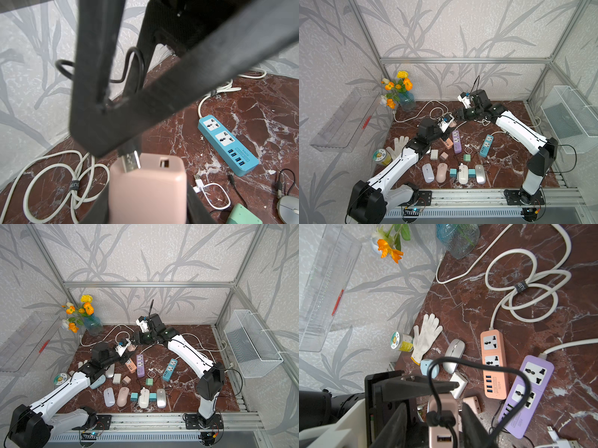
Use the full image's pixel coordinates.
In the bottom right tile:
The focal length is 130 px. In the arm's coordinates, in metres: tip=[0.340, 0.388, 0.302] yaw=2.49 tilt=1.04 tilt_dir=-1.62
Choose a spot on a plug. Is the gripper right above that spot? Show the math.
Plug: pixel (440, 417)
Spot straight below the gripper: (449, 405)
Gap right in the picture ~ -0.005 m
Gap up in the picture ~ -0.009 m
Picture right, in the arm's axes = (cos(yaw), sin(yaw)) = (cos(2.49), sin(2.49)) = (-0.795, 0.606)
Picture up, in the arm's axes = (-sin(yaw), cos(yaw)) = (-0.606, -0.795)
Move = gap right * picture right + gap up * picture up = -0.005 * (-0.795, 0.606) + (-0.009) * (-0.606, -0.795) = (0.009, 0.004) m
Target = tip + move = (0.340, 0.388) + (0.009, 0.004) = (0.349, 0.392) m
Distance to move = sqrt(0.009**2 + 0.004**2) = 0.010 m
Lined up (within 0.02 m)? 0.010 < 0.02, so yes
